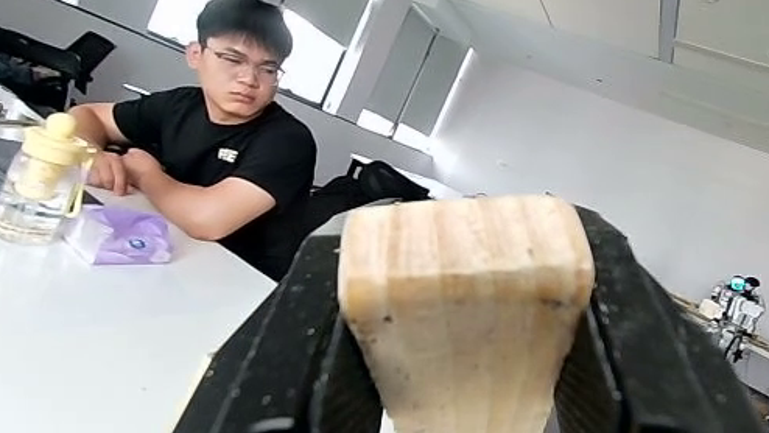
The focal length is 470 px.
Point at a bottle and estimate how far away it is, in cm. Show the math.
Pixel: (42, 181)
Edges: (24, 240), (72, 115)
Span in the image = sqrt((72 - 24)**2 + (240 - 115)**2) = 134 px
True span ~ 18.5 cm
Distance = focal length * true span / span in the image = 470 * 18.5 / 134 = 64.9 cm
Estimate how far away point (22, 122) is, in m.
1.083
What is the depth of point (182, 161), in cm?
108.6
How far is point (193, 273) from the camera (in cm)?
79.5
